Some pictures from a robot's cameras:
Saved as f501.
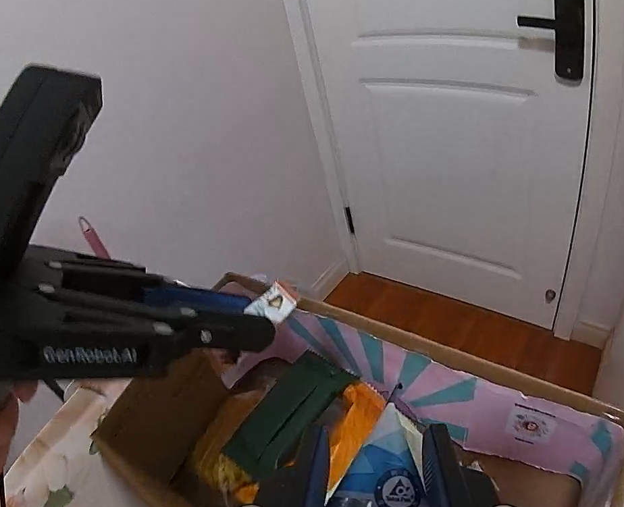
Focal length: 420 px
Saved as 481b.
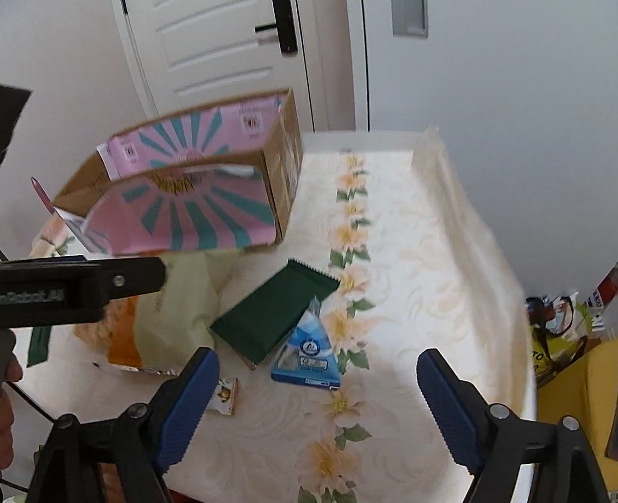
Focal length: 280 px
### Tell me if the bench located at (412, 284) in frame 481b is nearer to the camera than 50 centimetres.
Yes

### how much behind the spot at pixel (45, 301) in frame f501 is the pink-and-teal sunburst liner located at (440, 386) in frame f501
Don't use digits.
Eleven centimetres

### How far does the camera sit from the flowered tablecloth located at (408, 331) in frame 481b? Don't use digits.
Nineteen centimetres

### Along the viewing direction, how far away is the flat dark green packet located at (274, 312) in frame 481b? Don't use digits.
Twenty centimetres

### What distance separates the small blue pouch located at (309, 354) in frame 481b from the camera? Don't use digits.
Seventeen centimetres

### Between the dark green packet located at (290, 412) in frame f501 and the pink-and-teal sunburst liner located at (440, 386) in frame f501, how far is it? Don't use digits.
Ten centimetres

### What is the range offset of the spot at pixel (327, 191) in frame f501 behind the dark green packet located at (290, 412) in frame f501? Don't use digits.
One hundred seventeen centimetres

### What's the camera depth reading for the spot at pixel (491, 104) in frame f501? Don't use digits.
Eighty-nine centimetres

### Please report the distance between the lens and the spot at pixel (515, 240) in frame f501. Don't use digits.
One hundred eight centimetres

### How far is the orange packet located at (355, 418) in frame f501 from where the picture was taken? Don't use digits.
Twenty-three centimetres

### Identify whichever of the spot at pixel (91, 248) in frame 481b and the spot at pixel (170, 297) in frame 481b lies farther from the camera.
The spot at pixel (91, 248) in frame 481b

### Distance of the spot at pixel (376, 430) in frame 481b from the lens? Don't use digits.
Fourteen centimetres

